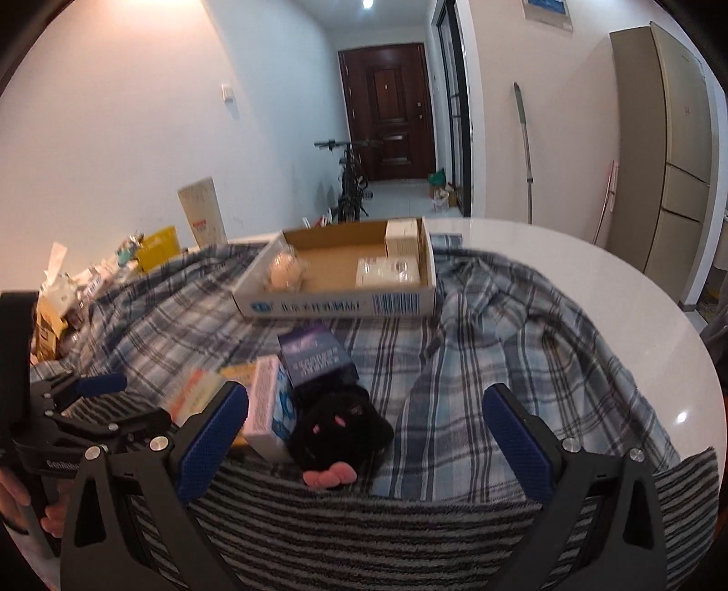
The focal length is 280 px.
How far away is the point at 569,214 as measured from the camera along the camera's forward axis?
127.7 cm

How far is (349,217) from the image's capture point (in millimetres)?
1947

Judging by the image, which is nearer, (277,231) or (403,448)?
(403,448)

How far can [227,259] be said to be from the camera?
45.3 cm

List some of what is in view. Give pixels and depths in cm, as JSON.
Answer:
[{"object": "black plush toy", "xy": [339, 423], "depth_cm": 16.4}]

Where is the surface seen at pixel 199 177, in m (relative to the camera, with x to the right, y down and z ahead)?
(-0.689, -0.535, 0.949)

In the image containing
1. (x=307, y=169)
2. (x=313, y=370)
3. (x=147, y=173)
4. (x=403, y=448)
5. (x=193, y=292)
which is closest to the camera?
(x=403, y=448)

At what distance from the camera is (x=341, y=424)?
163mm

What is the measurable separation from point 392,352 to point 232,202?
49.87 inches

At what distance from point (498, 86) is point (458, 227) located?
1192mm

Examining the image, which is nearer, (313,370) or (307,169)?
(313,370)

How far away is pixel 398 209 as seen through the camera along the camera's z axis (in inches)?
112.50

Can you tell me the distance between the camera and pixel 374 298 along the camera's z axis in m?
0.291

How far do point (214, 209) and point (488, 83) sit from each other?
55.44 inches

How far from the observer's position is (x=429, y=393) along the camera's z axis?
8.11 inches

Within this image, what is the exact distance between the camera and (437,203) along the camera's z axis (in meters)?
2.692

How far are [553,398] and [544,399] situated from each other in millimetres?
13

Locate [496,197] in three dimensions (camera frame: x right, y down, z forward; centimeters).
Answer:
(73.6, -58.7, 133.6)
